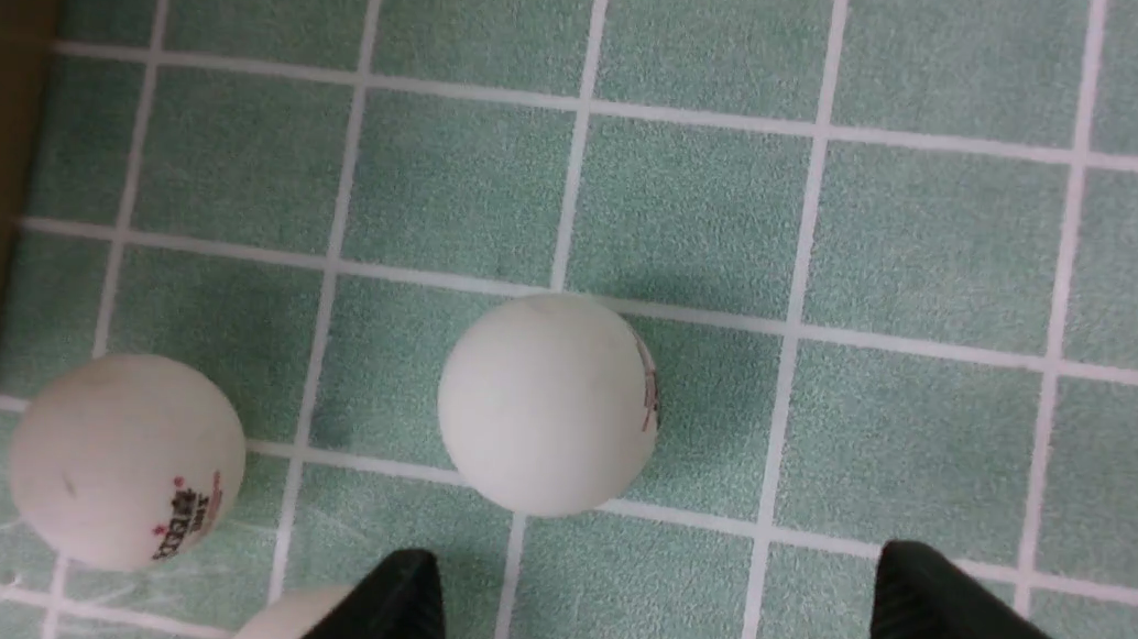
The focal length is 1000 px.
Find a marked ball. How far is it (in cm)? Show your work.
Position in the image: (127, 459)
Edge pixels: (57, 379), (197, 542)
Apparent size = sqrt((197 - 57)**2 + (542 - 379)**2) = 215 px
Physical size ~ 3.8 cm
Distance = focal length * physical size / apparent size = 1000 * 3.8 / 215 = 17.7 cm
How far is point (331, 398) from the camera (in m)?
0.206
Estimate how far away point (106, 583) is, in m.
0.209
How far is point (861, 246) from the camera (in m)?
0.193
